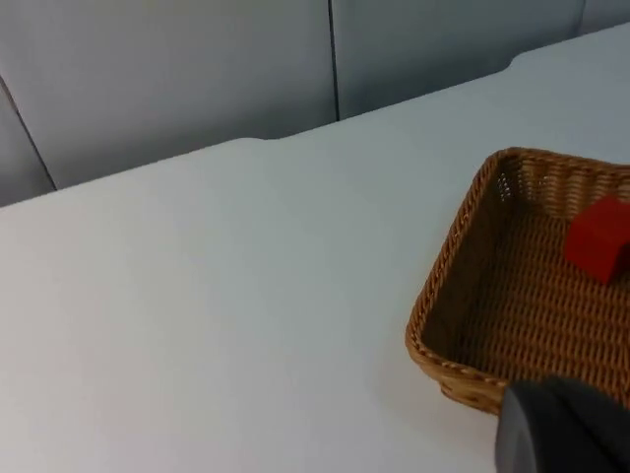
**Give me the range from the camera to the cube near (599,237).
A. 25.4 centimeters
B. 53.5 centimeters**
B

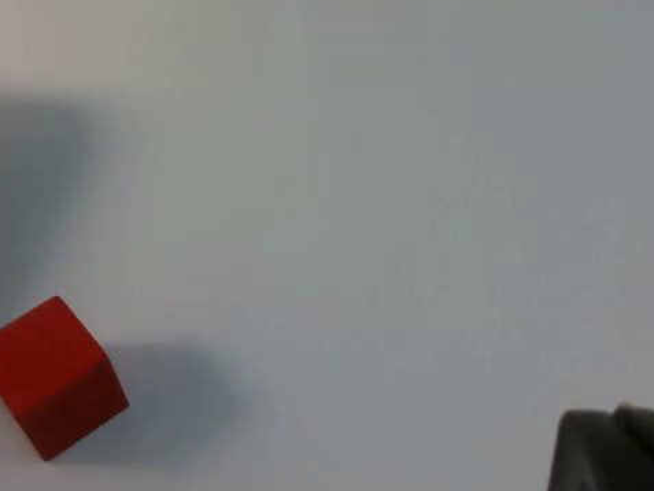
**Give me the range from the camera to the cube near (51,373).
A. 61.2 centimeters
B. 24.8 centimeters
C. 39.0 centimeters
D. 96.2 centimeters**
C

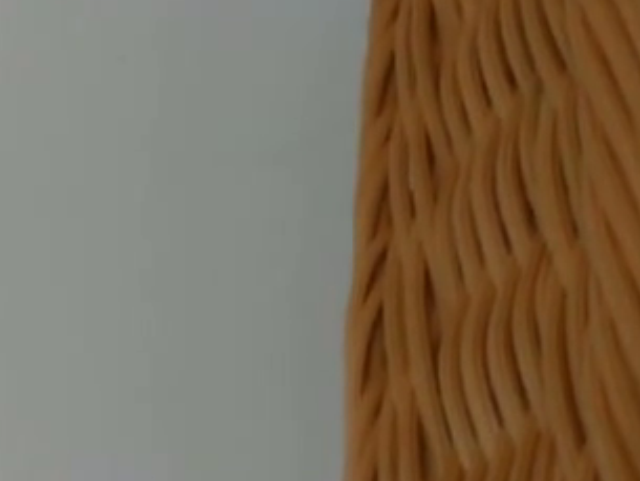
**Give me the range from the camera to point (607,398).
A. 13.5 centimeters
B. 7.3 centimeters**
A

